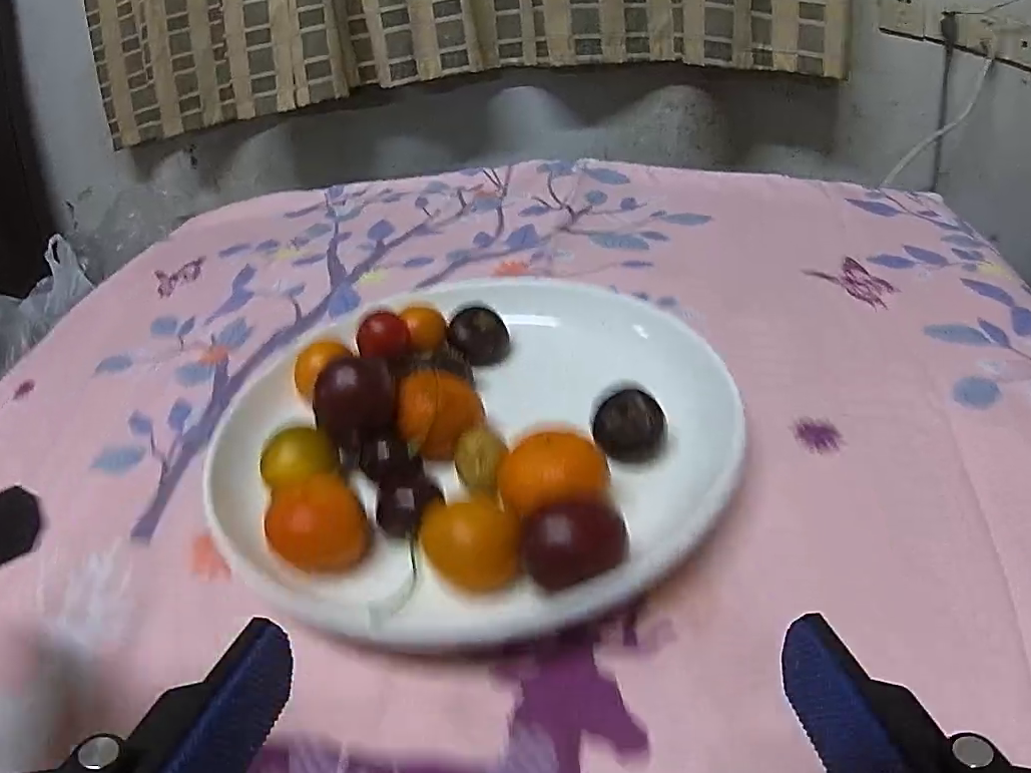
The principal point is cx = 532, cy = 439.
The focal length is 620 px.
What translation vector, in m, points from the camera to the dark cherry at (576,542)? Axes: x right, y down, z forward.
=> (0.012, 0.031, 0.202)
